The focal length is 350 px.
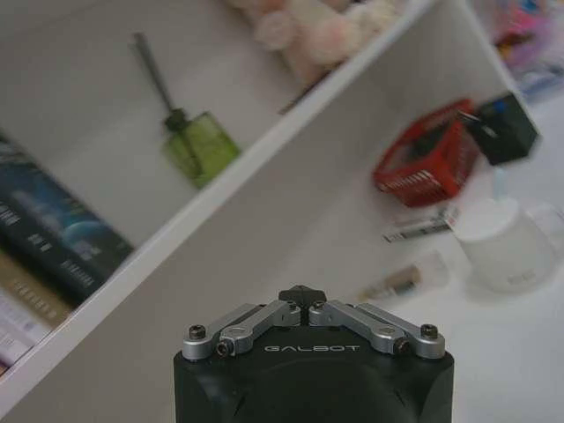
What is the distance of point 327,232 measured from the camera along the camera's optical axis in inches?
6.60

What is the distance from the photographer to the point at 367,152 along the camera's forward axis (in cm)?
18.9

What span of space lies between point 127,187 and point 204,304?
0.054 m

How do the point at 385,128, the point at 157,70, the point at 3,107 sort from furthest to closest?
the point at 385,128 > the point at 157,70 > the point at 3,107

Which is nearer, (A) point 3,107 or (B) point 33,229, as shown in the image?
(B) point 33,229

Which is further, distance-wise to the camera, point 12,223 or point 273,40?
point 273,40

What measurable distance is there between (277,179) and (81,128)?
0.078m

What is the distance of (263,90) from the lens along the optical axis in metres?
0.162

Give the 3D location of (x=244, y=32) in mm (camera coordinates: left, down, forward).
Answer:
(18, -86, 160)

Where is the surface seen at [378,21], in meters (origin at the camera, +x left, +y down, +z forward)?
(-0.036, -0.076, 0.133)

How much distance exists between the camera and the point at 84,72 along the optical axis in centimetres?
12.1

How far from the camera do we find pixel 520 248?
91 mm

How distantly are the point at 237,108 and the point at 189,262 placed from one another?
2.73 inches

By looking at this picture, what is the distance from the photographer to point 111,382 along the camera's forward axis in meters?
0.127

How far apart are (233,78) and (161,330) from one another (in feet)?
0.359

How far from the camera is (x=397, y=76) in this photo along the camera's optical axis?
195 millimetres

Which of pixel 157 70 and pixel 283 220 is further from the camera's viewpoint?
pixel 283 220

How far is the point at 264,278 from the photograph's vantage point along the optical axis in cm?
15.1

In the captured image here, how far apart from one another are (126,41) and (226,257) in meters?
0.091

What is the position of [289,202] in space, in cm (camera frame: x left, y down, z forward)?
(-0.2, -0.7, 16.0)

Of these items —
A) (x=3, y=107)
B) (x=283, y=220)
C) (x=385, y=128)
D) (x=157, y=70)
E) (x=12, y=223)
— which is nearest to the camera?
(x=12, y=223)

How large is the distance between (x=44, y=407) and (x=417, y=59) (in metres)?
0.225

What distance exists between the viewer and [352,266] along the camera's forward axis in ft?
0.550
